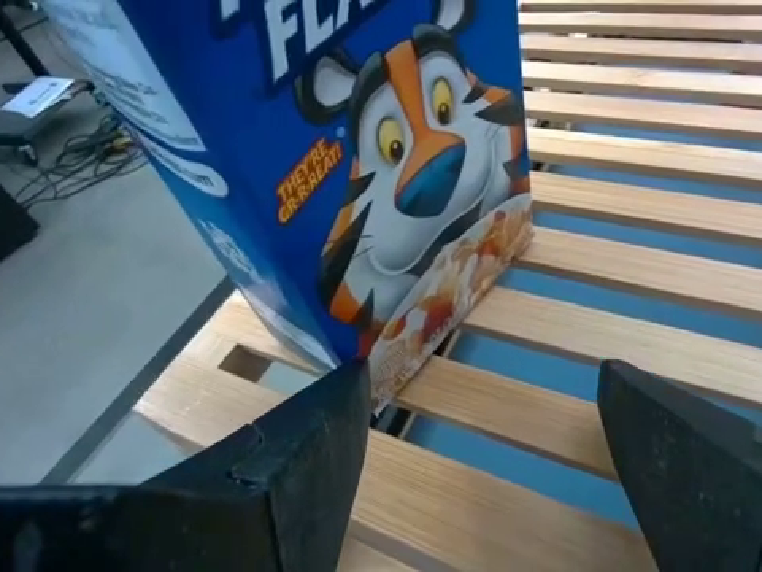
I need the approach-axis distance from the fingertips to the slats @ [486, 404]. Answer in a sentence.
Answer: It's 1.0 centimeters.
Up or down from the gripper's aim in the wrist cam: how far to the slats @ [486, 404]? Answer in a sentence.
Answer: I'd say 1.2 centimeters down.
